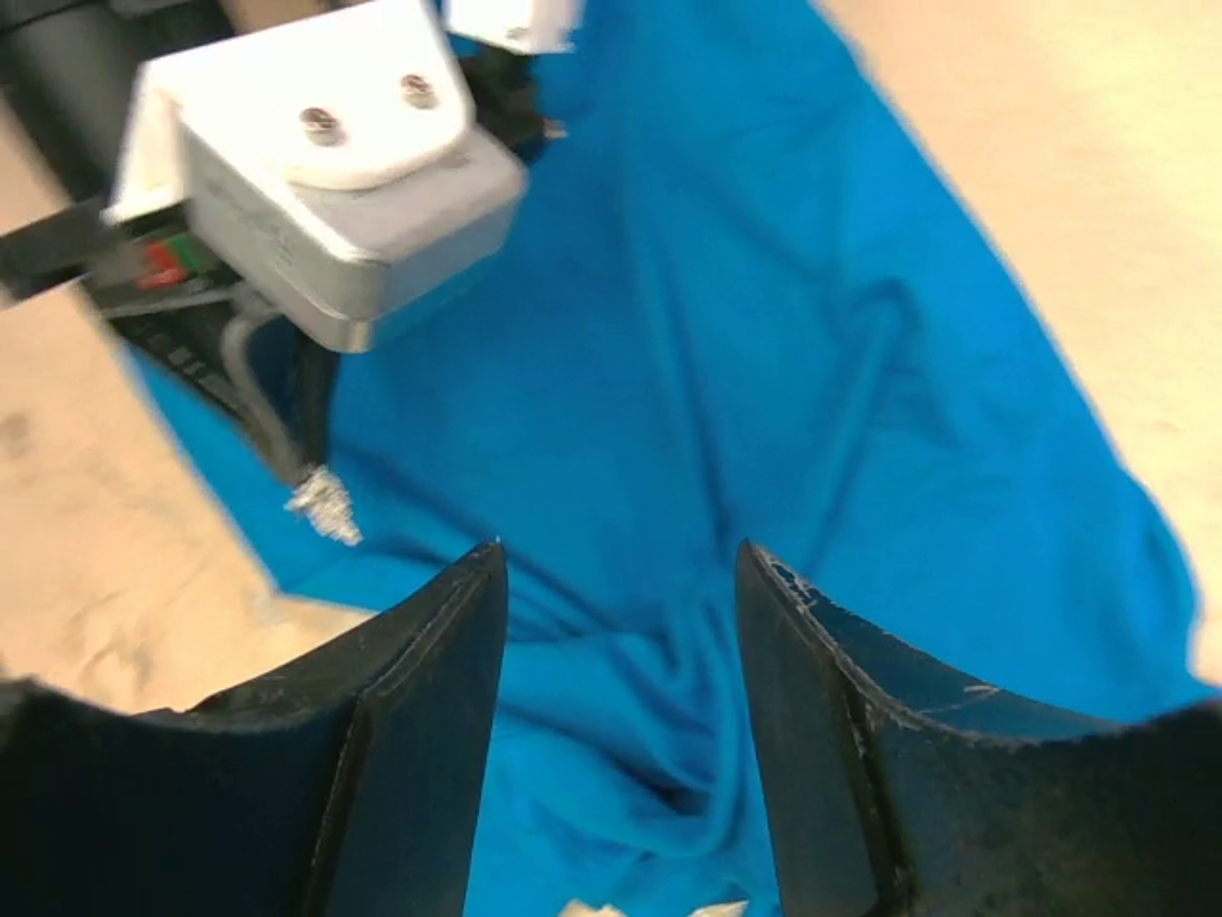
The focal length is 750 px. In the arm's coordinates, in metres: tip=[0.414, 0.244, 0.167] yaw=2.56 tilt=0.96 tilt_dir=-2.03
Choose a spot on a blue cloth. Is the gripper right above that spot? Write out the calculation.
Blue cloth: at (745, 329)
Going straight down, the gripper lands at: (688, 543)
Error right in the image ≈ 0.023 m
Error up in the image ≈ 0.081 m
Image right, in the arm's axes = (cos(yaw), sin(yaw)) = (cos(2.56), sin(2.56)) = (-0.836, 0.549)
Image up, in the arm's axes = (-sin(yaw), cos(yaw)) = (-0.549, -0.836)
Move = error right × image right + error up × image up = 0.023 × (-0.836, 0.549) + 0.081 × (-0.549, -0.836) = (-0.064, -0.055) m
Goal = tip + move = (0.414, 0.244) + (-0.064, -0.055) = (0.350, 0.189) m
Distance to move = √((-0.064)² + (-0.055)²) = 0.084 m
Lined up (within 0.02 m)? 0.084 ≥ 0.02, so no
